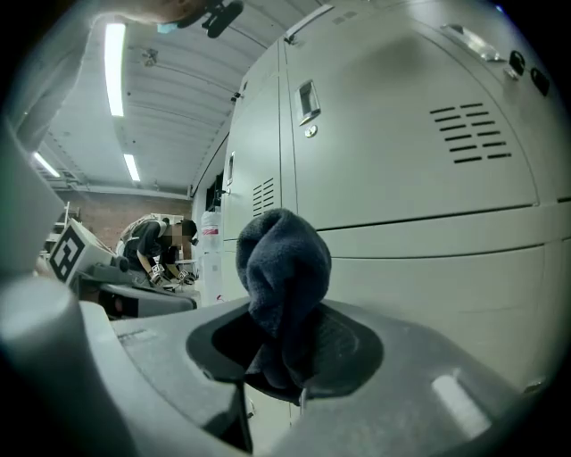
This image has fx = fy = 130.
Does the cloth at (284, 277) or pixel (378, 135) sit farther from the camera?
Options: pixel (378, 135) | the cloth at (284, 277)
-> pixel (378, 135)
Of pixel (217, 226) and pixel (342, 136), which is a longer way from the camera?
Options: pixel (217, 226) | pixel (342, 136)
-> pixel (217, 226)
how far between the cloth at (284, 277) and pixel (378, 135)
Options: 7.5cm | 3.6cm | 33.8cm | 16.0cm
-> 16.0cm
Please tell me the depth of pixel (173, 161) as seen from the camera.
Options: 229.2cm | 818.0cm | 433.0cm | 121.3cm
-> 229.2cm
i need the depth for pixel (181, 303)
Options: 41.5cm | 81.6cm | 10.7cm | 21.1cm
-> 10.7cm
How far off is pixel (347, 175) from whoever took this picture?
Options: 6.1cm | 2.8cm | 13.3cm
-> 13.3cm
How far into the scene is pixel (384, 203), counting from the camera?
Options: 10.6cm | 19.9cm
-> 10.6cm
